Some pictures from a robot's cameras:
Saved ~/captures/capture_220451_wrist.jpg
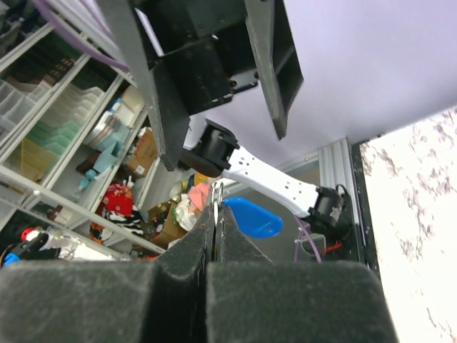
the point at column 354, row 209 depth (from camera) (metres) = 0.68
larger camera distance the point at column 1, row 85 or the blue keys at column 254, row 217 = point at column 1, row 85
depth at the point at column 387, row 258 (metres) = 0.56
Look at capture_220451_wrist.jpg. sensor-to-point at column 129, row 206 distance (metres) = 2.07
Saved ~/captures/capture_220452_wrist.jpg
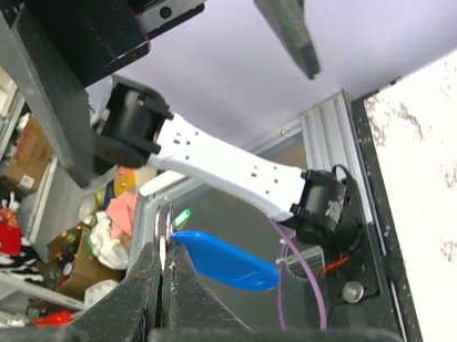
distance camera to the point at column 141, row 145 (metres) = 0.50
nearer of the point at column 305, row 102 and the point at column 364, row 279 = point at column 364, row 279
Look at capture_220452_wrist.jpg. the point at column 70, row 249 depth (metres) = 2.21
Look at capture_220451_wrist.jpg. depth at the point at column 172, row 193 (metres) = 2.66
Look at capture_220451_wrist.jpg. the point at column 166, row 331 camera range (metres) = 0.05
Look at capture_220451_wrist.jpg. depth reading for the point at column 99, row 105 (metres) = 2.32
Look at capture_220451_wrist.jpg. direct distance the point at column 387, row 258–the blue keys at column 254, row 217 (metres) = 0.53
